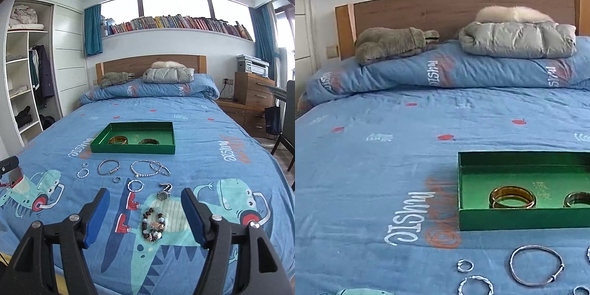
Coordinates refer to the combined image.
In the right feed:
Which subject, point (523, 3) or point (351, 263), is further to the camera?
point (523, 3)

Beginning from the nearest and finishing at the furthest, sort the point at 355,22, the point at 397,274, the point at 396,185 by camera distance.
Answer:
the point at 397,274 < the point at 396,185 < the point at 355,22

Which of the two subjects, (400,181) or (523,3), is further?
(523,3)

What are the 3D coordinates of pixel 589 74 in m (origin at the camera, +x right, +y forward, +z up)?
(0.694, 1.400, 0.377)

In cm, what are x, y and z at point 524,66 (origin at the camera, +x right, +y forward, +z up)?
(37.3, 141.6, 38.2)

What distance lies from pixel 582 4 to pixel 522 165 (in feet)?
5.093

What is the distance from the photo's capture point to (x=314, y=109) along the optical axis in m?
1.386

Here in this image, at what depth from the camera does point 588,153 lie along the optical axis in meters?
0.618

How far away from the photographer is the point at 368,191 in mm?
582

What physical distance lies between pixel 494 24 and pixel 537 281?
1343 mm

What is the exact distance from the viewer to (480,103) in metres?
1.165

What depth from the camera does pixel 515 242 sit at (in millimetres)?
410

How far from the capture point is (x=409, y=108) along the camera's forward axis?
116.6cm

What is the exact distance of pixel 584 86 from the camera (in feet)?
4.665

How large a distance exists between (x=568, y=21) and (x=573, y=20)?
0.036 m

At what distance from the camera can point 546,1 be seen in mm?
1716

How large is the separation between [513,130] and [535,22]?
896mm
